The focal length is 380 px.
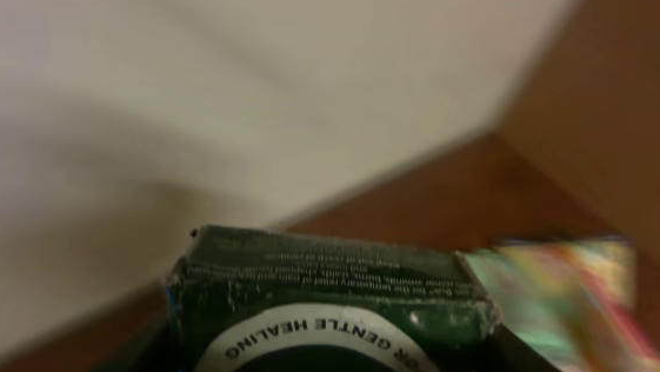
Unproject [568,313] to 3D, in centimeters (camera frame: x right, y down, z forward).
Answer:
(23.7, 12.7, 38.4)

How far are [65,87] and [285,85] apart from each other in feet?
0.414

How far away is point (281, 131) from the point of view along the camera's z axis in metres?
0.280

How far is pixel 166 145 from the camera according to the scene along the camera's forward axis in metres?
0.216

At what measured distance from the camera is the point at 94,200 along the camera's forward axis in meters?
0.208

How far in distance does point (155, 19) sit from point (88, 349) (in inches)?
10.03

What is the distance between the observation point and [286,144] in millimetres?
294

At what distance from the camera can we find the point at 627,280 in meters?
0.466

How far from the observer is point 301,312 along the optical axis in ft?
0.222

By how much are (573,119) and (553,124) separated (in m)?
0.027

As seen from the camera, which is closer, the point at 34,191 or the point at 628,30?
the point at 34,191

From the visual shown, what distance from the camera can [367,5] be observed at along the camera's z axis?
25.5 cm

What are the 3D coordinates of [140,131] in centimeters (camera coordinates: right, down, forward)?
(-10.0, -2.9, 19.8)

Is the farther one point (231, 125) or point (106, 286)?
point (106, 286)

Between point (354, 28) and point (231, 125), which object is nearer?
point (231, 125)

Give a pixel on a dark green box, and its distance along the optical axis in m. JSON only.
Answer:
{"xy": [328, 291], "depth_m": 0.069}

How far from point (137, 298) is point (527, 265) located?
0.392m

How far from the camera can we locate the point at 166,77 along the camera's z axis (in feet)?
0.620
